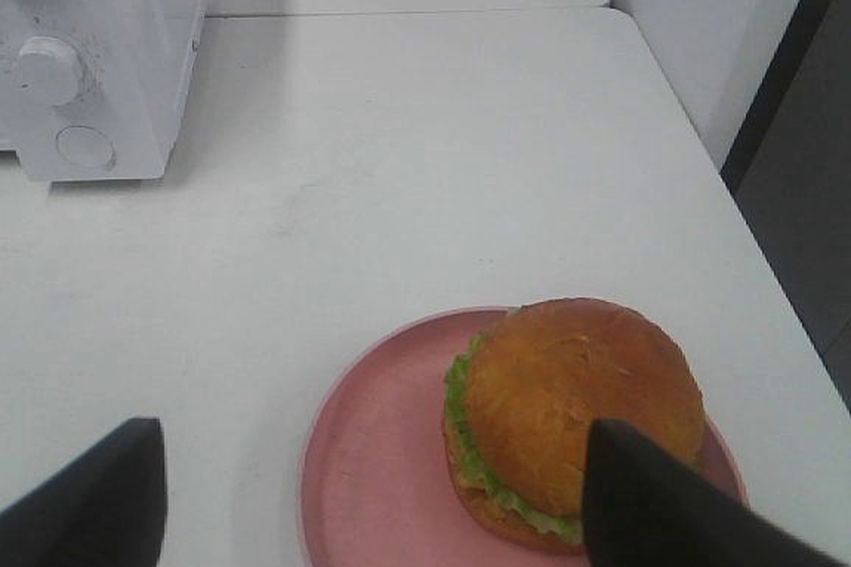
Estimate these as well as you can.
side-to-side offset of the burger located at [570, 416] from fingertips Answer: 7.9 cm right
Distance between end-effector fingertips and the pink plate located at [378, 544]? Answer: 25.1 cm
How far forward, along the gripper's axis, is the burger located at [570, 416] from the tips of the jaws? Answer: 15.0 cm
